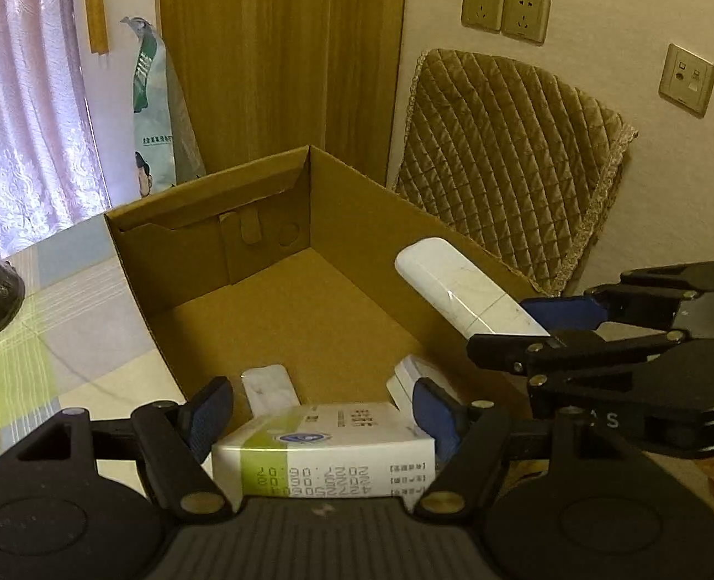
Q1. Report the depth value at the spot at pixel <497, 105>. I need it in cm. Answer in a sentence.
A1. The spot at pixel <497, 105> sits about 61.5 centimeters away.

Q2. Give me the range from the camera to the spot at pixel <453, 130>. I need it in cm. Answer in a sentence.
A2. I'd say 69.2 centimeters.

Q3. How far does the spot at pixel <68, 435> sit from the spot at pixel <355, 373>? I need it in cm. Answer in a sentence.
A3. It comes to 29.0 centimeters.

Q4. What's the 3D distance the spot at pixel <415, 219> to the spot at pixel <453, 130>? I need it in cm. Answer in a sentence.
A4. The distance is about 46.2 centimeters.

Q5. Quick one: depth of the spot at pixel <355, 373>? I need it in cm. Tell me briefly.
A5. Somewhere near 35.3 centimeters.

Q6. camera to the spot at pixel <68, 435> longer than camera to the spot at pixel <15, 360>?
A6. No

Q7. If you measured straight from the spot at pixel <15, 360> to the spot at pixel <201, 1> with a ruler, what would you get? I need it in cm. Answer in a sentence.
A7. It's about 50.9 centimeters.

